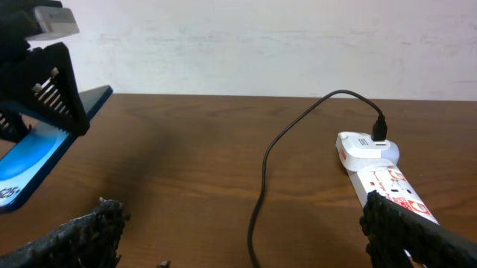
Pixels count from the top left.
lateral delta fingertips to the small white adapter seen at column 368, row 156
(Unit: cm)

Right: 17.2 centimetres

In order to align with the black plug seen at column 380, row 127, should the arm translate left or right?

Right

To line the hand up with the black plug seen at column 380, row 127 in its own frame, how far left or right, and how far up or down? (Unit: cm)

Right: 19.3 centimetres; down: 5.7 centimetres

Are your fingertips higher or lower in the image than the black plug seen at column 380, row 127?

Lower

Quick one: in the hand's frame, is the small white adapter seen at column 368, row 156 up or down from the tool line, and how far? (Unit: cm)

Down: 8.9 centimetres

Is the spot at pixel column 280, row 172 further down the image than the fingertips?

No

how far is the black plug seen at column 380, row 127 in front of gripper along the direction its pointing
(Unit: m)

0.228 metres

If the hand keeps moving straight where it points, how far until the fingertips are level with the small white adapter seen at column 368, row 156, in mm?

204 millimetres

